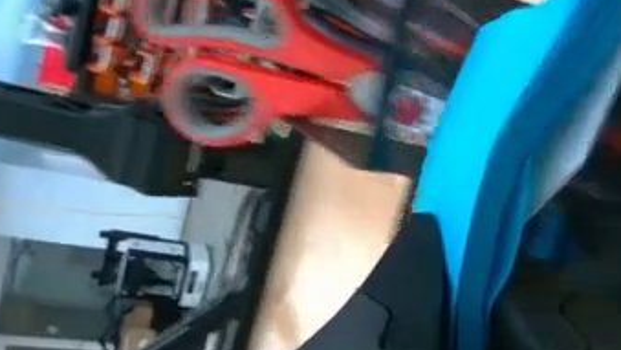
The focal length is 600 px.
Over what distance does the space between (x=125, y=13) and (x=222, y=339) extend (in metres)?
1.67

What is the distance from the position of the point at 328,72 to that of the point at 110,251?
17.579 feet

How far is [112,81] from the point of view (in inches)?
87.92

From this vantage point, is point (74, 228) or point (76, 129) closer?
point (76, 129)

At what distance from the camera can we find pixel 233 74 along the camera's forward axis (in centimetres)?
22.6

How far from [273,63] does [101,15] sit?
200.6cm

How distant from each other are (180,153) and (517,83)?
483 millimetres

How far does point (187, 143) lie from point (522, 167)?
0.49 meters

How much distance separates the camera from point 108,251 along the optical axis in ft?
17.26

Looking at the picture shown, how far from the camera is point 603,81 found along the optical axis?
0.08m

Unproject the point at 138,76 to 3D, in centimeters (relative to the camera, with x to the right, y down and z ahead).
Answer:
(-60.7, -35.9, 218.7)

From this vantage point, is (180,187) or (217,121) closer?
(217,121)

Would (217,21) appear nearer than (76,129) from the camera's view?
Yes

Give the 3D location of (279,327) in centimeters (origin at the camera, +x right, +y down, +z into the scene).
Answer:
(-2.5, 13.2, 53.2)

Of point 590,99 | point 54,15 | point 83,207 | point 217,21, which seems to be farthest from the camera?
point 83,207

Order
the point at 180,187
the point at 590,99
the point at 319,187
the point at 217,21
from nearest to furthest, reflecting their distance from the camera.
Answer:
the point at 590,99 → the point at 217,21 → the point at 319,187 → the point at 180,187

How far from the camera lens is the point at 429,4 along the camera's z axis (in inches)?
5.40

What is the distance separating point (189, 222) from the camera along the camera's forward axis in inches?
215.56

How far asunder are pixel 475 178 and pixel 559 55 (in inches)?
0.81

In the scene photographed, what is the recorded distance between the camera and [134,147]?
1.726ft

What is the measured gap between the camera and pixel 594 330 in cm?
6.1

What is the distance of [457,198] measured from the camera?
87 millimetres

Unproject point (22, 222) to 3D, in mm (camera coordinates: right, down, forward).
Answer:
(-2354, 380, 5245)
